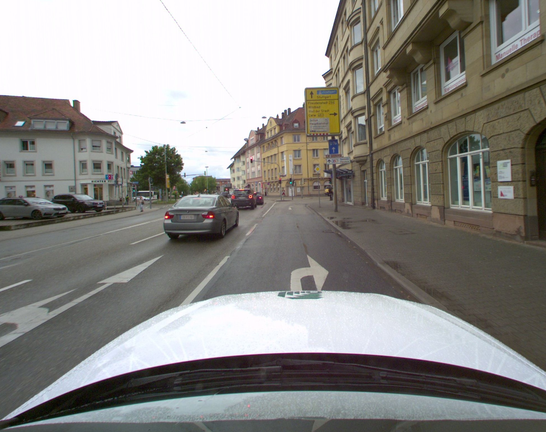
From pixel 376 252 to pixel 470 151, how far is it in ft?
15.2

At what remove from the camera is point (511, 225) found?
6.02 meters

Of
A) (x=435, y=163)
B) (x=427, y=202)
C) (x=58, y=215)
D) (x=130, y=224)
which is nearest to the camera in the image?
(x=435, y=163)

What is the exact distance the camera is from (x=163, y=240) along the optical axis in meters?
8.84

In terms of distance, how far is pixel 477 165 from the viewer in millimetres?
7594

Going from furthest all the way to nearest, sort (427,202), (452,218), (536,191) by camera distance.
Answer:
(427,202) > (452,218) > (536,191)

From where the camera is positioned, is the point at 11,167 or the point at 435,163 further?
the point at 11,167

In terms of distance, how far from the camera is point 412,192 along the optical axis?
11.2 metres

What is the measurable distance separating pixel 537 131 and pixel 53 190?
2111 inches

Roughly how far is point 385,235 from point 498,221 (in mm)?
2880

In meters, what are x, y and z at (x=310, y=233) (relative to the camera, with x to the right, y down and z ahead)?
(1.39, 0.60, 9.63)

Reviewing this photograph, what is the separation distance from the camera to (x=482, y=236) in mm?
6739

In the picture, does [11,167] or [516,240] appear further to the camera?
[11,167]

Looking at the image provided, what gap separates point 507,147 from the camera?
5.87 m

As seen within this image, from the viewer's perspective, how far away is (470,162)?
750cm

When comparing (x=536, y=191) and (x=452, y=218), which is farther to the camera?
(x=452, y=218)

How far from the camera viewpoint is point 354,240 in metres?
7.87

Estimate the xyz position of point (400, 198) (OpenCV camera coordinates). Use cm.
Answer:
(636, -86, 1286)

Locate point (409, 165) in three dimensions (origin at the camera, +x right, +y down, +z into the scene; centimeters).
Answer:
(597, -215, 1106)

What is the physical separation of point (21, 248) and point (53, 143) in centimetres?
4258

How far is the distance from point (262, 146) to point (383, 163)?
57.6m

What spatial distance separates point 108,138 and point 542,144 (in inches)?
2036

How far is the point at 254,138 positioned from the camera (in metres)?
77.2
